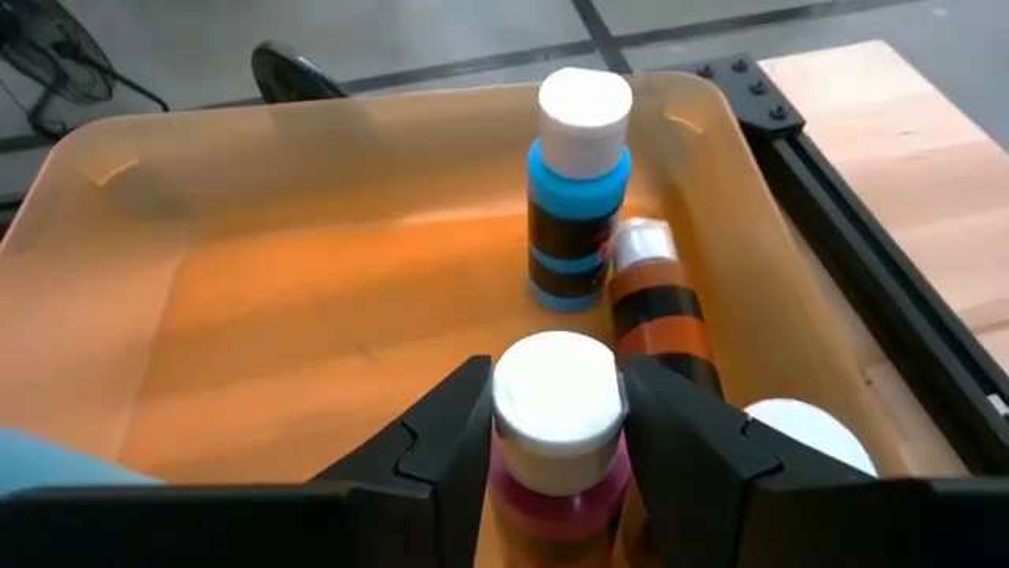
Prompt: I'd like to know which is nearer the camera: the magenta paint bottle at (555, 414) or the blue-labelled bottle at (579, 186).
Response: The magenta paint bottle, by the look of it.

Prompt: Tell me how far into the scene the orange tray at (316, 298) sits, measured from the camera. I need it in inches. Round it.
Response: Roughly 9 inches from the viewpoint.

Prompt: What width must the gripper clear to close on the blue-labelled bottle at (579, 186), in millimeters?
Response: 31 millimeters or so.

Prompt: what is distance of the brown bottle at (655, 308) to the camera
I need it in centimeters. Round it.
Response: It's 19 centimeters away.

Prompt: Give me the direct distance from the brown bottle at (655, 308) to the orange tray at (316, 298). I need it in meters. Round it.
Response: It's about 0.15 meters.

